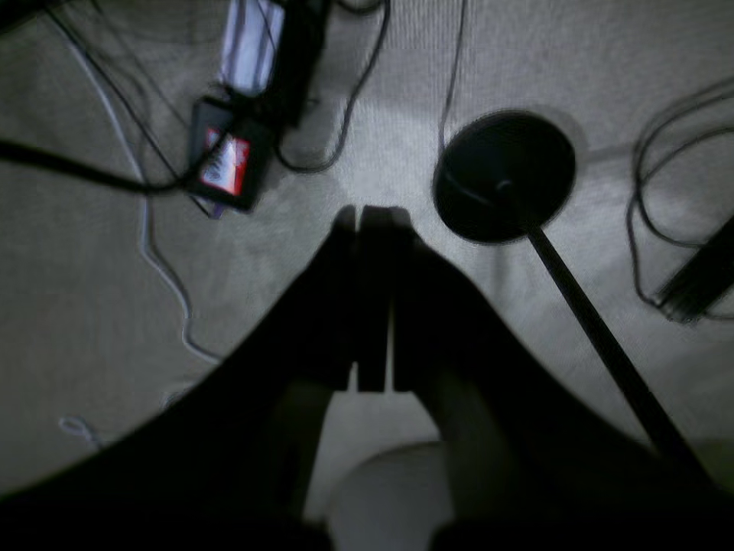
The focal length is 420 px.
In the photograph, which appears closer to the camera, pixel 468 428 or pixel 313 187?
pixel 468 428

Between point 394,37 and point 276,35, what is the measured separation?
0.097 metres

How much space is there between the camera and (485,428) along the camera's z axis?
6.2cm

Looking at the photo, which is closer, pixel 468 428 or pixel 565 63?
pixel 468 428

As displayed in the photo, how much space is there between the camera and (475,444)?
0.066 meters

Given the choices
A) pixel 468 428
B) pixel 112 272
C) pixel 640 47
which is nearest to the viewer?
pixel 468 428

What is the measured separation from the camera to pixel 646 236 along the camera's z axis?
436mm

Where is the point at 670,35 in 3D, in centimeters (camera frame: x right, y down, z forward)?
(25.4, -20.0, 33.9)

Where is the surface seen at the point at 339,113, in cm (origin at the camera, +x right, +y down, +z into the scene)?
(-2.4, -14.7, 38.2)

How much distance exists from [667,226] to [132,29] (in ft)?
1.768

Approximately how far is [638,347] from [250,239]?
484mm

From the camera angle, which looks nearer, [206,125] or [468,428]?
[468,428]

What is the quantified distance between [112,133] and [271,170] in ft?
0.489

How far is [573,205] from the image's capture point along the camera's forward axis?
418mm

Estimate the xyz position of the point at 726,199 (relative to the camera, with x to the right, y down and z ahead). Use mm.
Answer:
(367, -78, 412)

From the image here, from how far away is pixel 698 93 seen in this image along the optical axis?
1.186 ft

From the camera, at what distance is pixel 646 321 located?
492mm

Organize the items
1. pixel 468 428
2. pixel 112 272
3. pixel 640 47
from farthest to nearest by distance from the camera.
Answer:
pixel 112 272, pixel 640 47, pixel 468 428

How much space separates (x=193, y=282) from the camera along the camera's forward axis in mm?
482

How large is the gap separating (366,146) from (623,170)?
0.250 metres

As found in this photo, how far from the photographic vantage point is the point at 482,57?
0.352m

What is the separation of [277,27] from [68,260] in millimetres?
342

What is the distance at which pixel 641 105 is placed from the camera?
368mm
